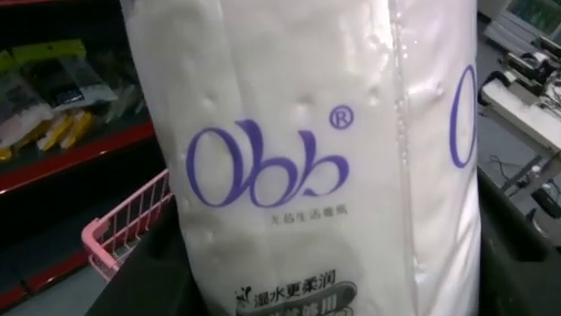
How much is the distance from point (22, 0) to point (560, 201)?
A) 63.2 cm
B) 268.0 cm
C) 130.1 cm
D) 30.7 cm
B

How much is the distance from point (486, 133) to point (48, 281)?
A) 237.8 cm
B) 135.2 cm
A

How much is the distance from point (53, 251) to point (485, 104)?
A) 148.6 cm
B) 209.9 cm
A

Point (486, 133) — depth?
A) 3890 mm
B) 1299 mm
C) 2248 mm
C

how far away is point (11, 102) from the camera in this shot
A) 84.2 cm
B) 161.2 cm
A

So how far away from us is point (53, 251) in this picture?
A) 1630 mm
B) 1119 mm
B

